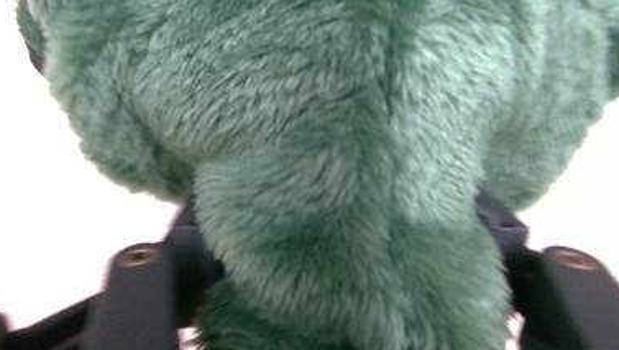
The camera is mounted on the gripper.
Depth reading at pixel x=317, y=69? Reply in plain English. I'd say 6.5 cm.
Tell me the distance from the camera to pixel x=424, y=334. Reply in plain English. Maybe 6.2 cm.
Tell me how far it is between pixel x=230, y=28 and pixel x=495, y=245. Reply in plain English. Straight line: 6.7 cm.
Find the distance between pixel x=230, y=28 and the camera. Reply in plain English. I'd say 6.6 cm.
distance pixel x=393, y=181 and pixel x=227, y=211
Reply in plain English. approx 3.3 cm
Say the depth of pixel x=227, y=211. Reply in plain English. It's about 7.1 cm away.
